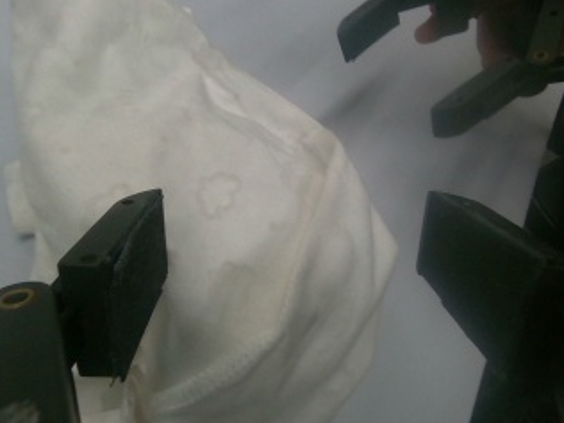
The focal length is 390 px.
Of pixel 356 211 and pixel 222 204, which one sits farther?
pixel 356 211

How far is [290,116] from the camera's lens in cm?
16.1

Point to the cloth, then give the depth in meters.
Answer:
(259, 218), 0.112 meters

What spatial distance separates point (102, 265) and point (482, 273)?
0.252 feet

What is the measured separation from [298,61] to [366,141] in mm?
79

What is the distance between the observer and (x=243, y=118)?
14.9 cm

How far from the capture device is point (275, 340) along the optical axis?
97 mm

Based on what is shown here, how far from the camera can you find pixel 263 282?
0.102 m

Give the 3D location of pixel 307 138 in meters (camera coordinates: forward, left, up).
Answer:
(0.153, -0.010, 0.029)

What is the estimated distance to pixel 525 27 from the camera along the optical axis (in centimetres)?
20.2

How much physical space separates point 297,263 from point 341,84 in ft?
0.711

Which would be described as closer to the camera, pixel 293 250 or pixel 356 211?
pixel 293 250

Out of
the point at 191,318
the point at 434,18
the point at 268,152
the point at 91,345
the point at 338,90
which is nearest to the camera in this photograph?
the point at 91,345

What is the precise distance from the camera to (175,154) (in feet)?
0.403

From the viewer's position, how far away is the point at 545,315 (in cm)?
7.4

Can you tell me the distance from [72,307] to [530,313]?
82 millimetres

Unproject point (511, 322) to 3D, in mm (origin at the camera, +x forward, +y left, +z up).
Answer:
(78, -44, -21)

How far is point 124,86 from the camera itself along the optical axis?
13.8cm
